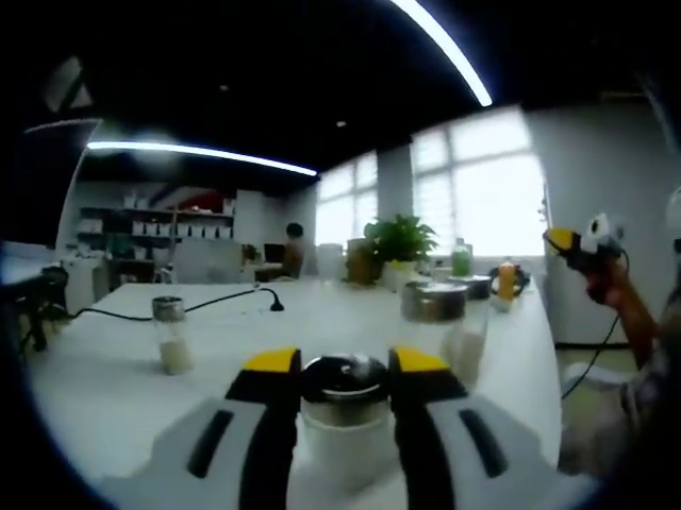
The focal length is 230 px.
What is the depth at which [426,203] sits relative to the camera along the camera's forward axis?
271.3 cm

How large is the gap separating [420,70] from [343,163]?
8.126 ft

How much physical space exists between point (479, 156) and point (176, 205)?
5644mm

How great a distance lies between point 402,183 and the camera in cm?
301.1

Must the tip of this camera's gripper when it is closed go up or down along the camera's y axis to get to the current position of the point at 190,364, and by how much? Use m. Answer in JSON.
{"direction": "down", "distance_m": 0.091}

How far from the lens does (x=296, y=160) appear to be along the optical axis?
4234 millimetres

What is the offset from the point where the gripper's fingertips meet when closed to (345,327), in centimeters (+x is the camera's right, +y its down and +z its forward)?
(0.1, 10.4, 30.8)

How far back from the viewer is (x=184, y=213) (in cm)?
388.6

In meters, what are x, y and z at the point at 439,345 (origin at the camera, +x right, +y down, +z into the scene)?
(0.069, 0.069, 0.143)

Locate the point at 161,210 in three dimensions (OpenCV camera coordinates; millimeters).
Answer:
(-4031, -888, 3522)

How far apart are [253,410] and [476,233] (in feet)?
8.56

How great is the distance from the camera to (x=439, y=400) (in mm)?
57

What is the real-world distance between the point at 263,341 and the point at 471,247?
1029mm

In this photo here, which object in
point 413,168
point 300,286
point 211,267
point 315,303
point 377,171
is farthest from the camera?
point 377,171

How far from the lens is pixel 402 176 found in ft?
9.89

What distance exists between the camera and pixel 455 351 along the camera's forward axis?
0.489 feet

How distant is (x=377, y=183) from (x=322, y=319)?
3.20 metres

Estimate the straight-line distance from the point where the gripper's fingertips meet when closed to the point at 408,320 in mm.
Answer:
63

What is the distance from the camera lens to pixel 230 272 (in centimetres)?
132.8

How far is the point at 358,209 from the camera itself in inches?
147.05

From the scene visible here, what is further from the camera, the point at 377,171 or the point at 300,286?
the point at 377,171

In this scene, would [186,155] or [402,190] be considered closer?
[402,190]

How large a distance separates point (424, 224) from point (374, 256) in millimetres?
294

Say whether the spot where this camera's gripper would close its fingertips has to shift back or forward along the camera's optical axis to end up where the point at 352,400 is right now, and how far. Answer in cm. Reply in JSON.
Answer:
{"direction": "back", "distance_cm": 4.9}

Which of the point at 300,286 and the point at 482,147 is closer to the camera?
the point at 300,286

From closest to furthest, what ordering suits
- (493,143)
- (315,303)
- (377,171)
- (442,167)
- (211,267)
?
1. (315,303)
2. (211,267)
3. (493,143)
4. (442,167)
5. (377,171)

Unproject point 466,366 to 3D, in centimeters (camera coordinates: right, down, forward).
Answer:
(13.0, 12.4, 19.1)
